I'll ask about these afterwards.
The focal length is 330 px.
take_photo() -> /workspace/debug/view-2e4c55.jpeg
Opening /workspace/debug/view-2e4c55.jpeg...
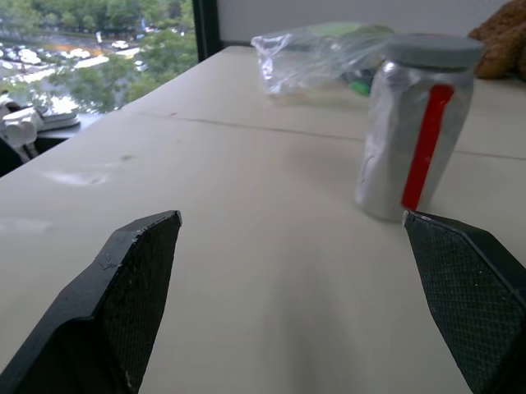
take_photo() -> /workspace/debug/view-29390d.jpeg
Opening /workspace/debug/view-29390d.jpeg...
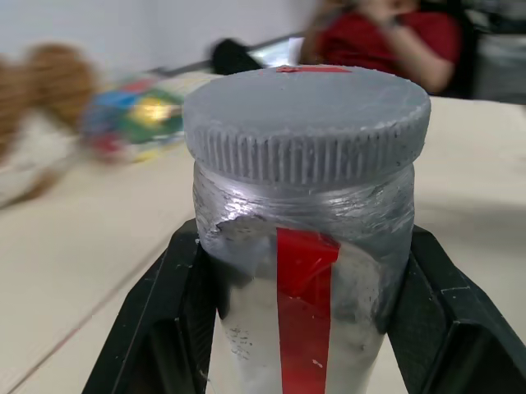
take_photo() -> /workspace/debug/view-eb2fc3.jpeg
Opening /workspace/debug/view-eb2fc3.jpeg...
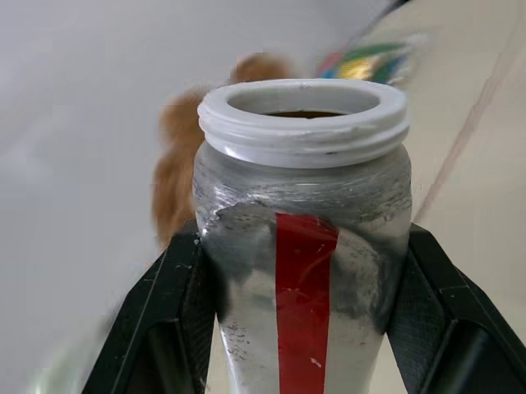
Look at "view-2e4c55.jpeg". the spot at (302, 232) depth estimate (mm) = 184
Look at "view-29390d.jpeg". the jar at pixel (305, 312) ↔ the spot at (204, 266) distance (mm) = 25
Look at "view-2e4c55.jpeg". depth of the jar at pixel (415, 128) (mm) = 169
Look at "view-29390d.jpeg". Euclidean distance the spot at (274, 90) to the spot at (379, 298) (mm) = 49
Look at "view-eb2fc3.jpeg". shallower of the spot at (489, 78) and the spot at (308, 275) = spot at (308, 275)
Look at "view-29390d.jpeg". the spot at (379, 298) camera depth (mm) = 67
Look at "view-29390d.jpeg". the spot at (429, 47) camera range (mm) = 874
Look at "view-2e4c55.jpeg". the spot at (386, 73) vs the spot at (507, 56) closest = spot at (386, 73)
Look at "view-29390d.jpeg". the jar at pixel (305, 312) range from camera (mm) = 66
